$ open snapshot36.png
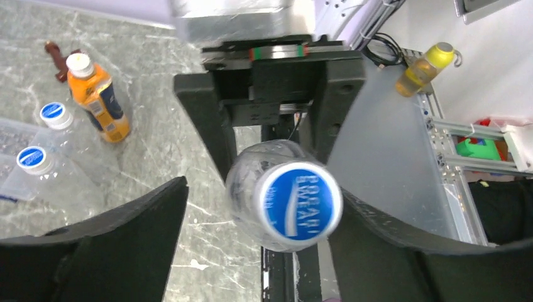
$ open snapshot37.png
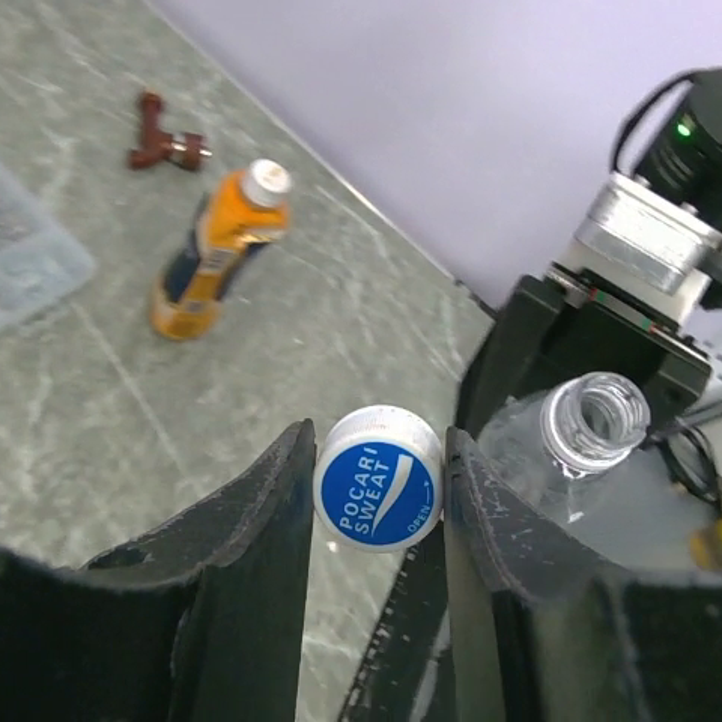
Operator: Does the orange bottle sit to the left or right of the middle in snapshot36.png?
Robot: left
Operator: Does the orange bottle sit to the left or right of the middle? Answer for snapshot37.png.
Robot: left
